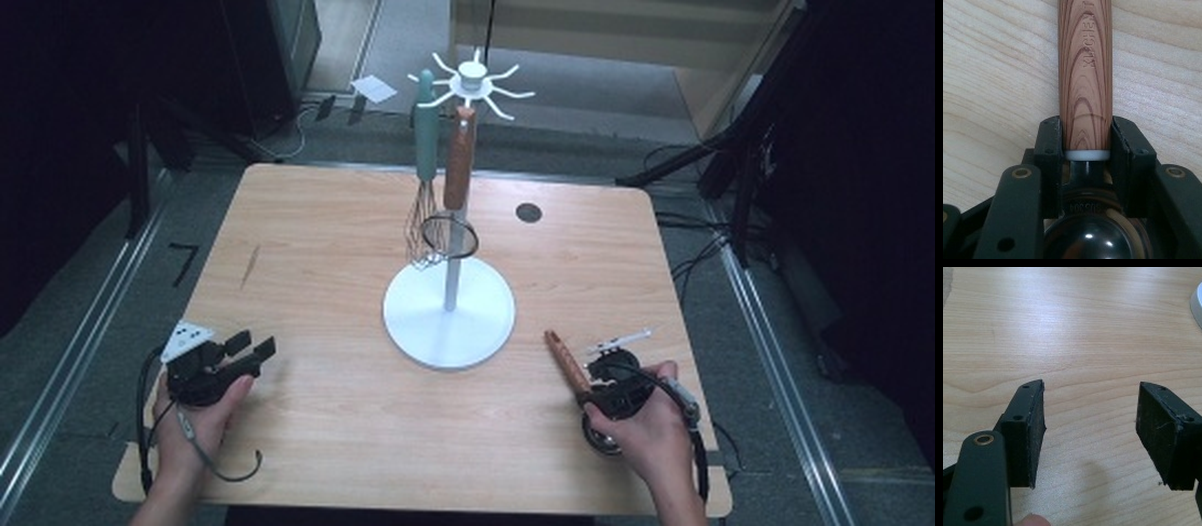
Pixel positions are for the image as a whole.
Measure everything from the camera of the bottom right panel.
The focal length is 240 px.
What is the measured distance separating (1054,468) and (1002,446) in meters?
0.054

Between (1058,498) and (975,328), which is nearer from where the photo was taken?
(1058,498)

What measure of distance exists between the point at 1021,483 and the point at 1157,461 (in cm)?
4.9

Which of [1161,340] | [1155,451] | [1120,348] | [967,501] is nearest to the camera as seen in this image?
[967,501]

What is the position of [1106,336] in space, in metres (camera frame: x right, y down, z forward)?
(0.027, -0.047, 0.190)

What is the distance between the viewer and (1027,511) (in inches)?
3.95

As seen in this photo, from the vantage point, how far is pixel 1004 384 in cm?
13.8

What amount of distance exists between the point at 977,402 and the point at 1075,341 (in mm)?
85

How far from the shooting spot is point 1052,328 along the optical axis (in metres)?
0.181

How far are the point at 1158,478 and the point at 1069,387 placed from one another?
7.1 centimetres

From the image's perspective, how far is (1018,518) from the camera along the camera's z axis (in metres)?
0.097

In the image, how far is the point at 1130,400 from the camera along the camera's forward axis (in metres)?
0.154

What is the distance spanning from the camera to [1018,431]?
0.073 metres

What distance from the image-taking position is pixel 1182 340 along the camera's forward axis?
21.5cm

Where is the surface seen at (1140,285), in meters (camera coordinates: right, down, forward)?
(0.075, -0.123, 0.264)

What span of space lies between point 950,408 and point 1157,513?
0.114 metres

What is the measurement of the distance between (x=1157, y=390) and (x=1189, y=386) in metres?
0.097

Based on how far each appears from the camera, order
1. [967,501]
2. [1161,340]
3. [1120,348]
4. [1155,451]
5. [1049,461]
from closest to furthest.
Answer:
[967,501]
[1155,451]
[1049,461]
[1120,348]
[1161,340]

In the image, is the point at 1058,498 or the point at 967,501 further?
the point at 1058,498

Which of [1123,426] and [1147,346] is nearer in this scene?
[1123,426]

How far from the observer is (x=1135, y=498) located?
11.5 cm

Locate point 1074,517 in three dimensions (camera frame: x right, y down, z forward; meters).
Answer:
(0.001, 0.053, 0.103)

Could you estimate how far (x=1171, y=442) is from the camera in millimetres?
77
